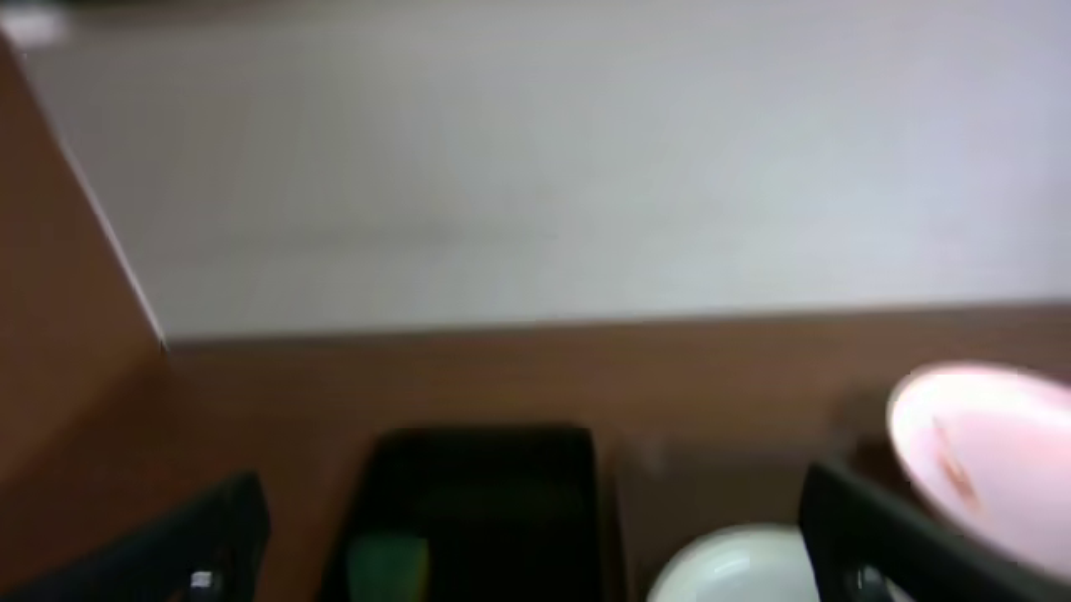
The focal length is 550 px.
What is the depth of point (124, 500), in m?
0.475
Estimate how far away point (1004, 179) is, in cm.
56.5
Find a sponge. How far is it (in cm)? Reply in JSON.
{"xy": [389, 561], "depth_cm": 36.5}
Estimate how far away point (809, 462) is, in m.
0.450
